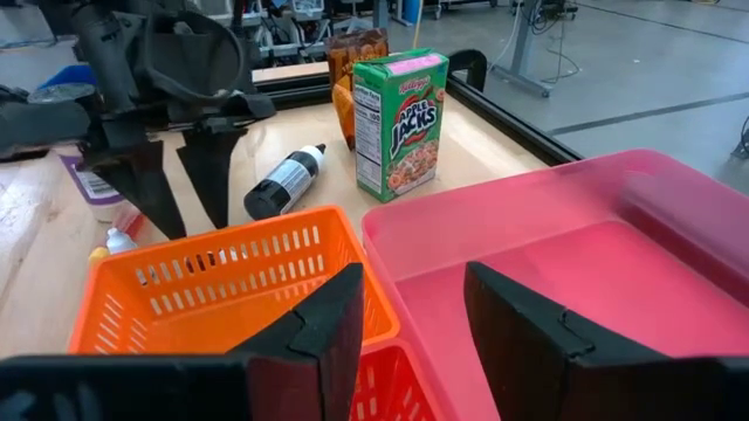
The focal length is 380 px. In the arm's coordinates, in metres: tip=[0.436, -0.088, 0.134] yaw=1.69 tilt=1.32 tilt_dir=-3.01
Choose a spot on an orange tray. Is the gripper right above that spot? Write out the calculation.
Orange tray: pixel (183, 296)
Spot straight below the gripper: below the image
Offset right in the image ≈ -0.145 m
Offset up in the image ≈ 0.095 m
Image right, in the arm's axes = (cos(yaw), sin(yaw)) = (cos(1.69), sin(1.69)) = (-0.119, 0.993)
Image up, in the arm's axes = (-sin(yaw), cos(yaw)) = (-0.993, -0.119)
Move = offset right × image right + offset up × image up = -0.145 × (-0.119, 0.993) + 0.095 × (-0.993, -0.119) = (-0.077, -0.155) m
Goal = tip + move = (0.436, -0.088) + (-0.077, -0.155) = (0.359, -0.243) m
Distance to move = √((-0.077)² + (-0.155)²) = 0.173 m
Lined up (within 0.02 m)? 0.173 ≥ 0.02, so no
